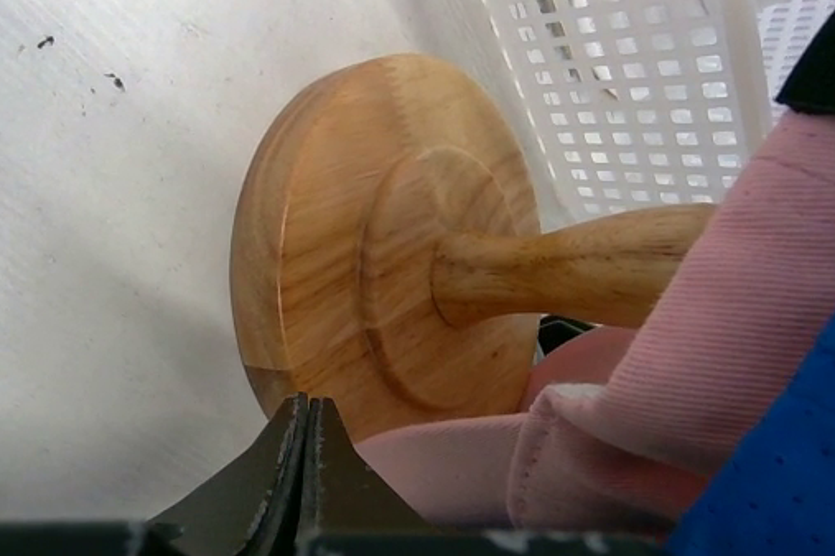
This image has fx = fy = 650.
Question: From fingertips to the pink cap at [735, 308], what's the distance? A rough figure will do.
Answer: 0.09 m

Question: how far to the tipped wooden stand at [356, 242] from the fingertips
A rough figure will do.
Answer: 0.06 m

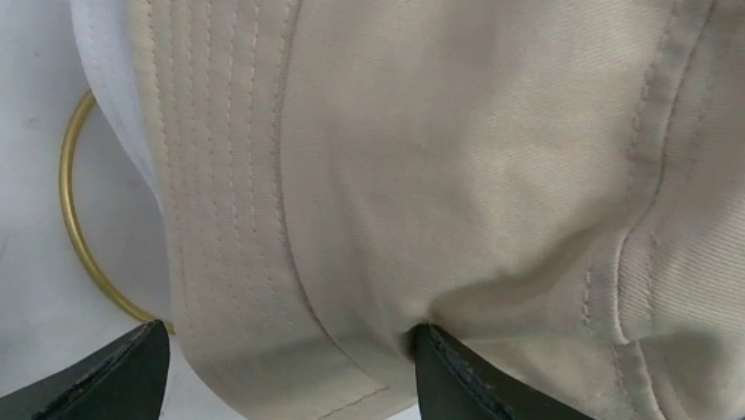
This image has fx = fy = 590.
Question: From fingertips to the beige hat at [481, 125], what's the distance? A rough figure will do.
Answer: 0.07 m

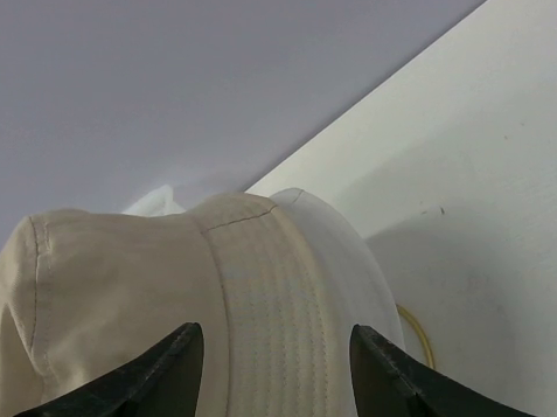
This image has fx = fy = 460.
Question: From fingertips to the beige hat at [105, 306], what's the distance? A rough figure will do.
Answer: 0.08 m

